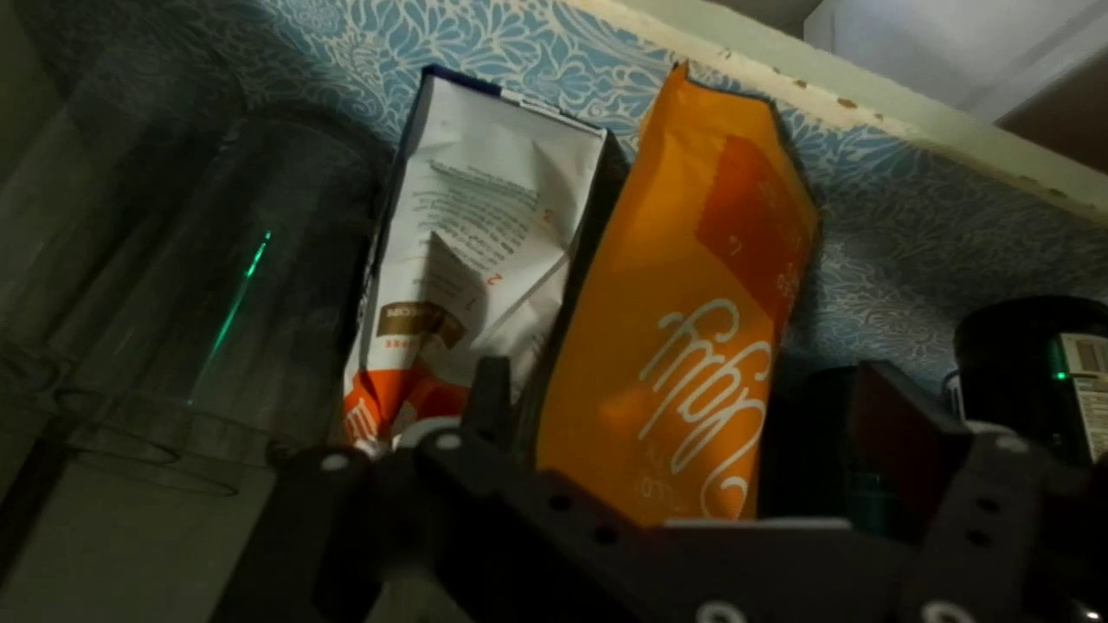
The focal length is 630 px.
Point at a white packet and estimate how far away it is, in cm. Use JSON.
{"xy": [485, 217], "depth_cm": 20.3}
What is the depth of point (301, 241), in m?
0.25
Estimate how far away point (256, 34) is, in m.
0.23
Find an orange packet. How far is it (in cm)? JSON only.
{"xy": [692, 285], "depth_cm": 21.8}
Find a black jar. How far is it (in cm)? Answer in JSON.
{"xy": [1009, 372], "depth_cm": 28.9}
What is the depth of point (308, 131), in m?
0.26
